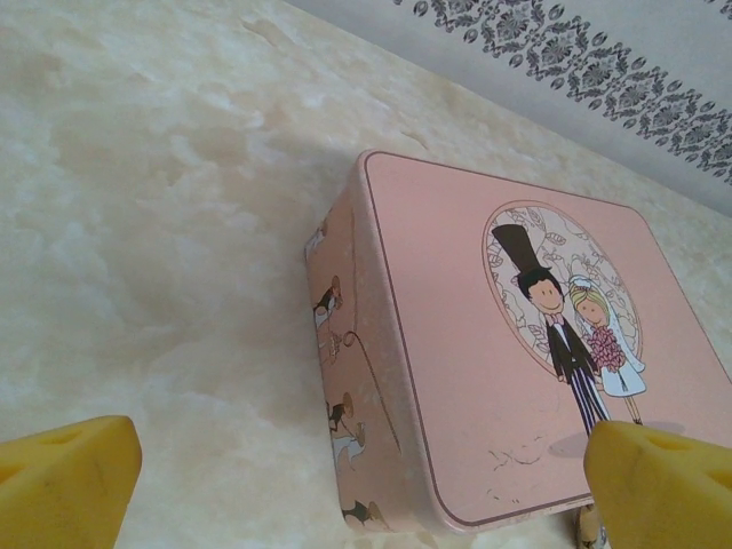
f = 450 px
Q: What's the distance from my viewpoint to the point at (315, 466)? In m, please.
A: 0.230 m
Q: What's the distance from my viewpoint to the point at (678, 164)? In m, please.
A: 0.592 m
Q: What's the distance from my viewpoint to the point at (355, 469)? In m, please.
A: 0.213 m
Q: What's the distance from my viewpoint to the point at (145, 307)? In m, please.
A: 0.229 m
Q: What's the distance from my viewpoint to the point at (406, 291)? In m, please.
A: 0.198 m
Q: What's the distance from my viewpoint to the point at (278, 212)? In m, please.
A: 0.295 m
